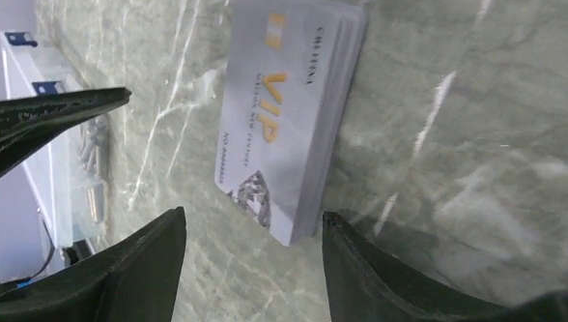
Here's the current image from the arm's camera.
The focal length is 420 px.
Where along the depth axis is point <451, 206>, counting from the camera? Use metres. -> 0.116 m
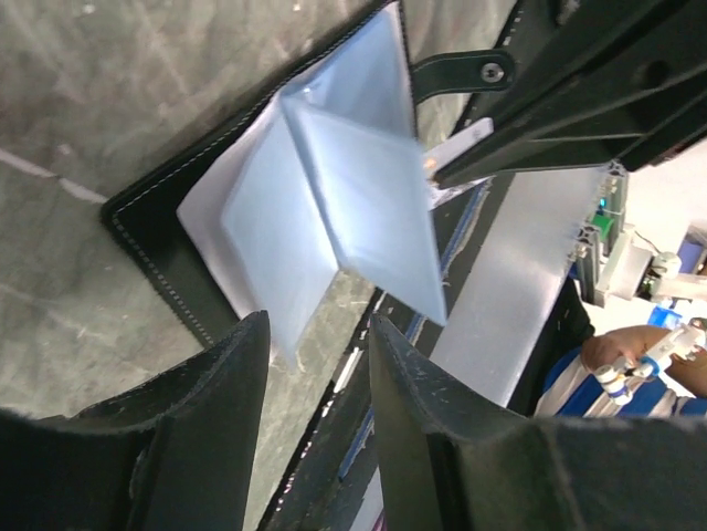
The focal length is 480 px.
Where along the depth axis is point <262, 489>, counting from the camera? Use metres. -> 0.270 m
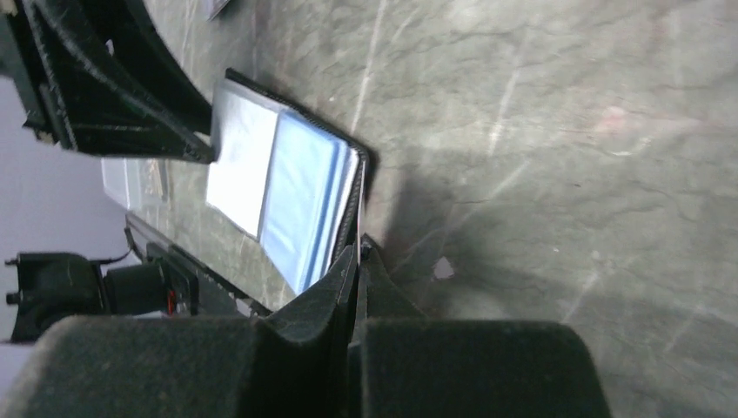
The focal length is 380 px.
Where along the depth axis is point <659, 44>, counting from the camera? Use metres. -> 0.097 m
